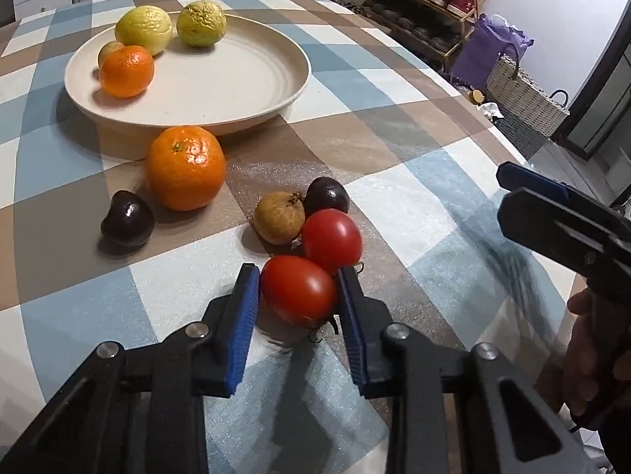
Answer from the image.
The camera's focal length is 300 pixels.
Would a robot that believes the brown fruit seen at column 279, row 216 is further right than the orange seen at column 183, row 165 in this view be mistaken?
no
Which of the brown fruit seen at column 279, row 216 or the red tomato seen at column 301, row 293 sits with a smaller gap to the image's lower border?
the red tomato
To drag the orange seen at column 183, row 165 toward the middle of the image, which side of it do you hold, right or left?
right
